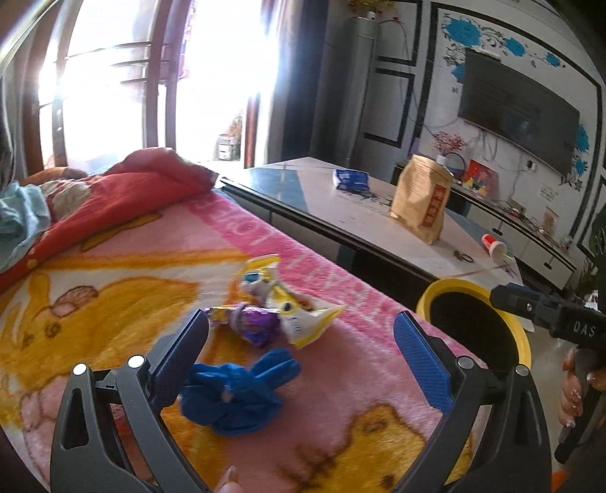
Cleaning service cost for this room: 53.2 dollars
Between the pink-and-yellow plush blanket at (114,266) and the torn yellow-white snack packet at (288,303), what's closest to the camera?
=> the torn yellow-white snack packet
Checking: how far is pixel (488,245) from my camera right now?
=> 70.1 cm
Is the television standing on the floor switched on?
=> The television is mounted on the wall, not standing on the floor, and its screen looks dark.
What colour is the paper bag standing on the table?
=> Brown
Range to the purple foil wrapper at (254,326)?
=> 18.4 cm
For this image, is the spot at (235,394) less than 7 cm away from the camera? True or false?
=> false
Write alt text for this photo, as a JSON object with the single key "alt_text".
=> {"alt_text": "A gripper reaches over a patterned blanket with wrappers and a knotted piece of fabric on it, with a table and a wall-mounted TV beyond."}
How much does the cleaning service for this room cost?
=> 53.2 dollars
